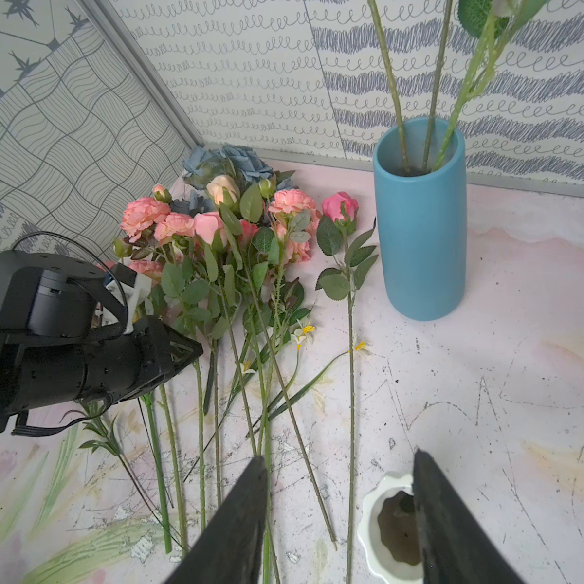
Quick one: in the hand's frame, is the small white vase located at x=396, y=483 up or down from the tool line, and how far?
down by 9.2 cm

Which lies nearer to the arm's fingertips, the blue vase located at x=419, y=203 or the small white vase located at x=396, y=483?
the small white vase

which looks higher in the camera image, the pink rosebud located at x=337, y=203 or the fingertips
the pink rosebud located at x=337, y=203

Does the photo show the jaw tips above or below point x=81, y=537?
above

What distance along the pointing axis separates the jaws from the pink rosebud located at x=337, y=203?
41.8 cm

